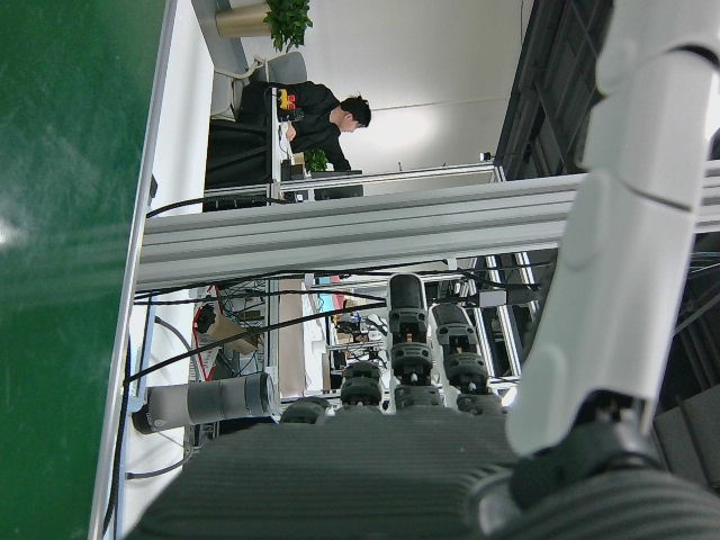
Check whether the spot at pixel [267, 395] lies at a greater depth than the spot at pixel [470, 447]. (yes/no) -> yes
